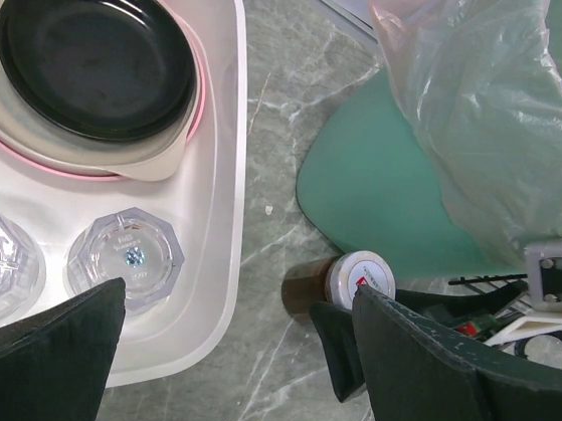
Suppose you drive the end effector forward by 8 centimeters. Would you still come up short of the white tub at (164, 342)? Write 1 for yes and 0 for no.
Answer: 0
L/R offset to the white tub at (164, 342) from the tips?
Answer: Estimate: 6 centimeters left.
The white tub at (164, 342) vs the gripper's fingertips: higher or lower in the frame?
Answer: In the frame, the white tub at (164, 342) appears lower than the gripper's fingertips.
